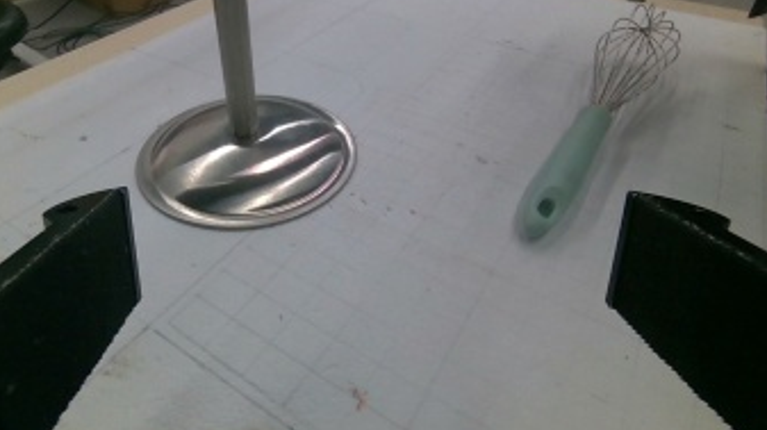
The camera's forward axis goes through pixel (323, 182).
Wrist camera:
1. Assuming the axes x right, y down, z forward, what is the location of the pale green handle in centimeters relative to the camera?
(13.4, 0.1, 28.3)
2. Camera-frame coordinates of the whisk (x right, y down, z forward), in centimeters?
(29.6, -12.4, 46.5)
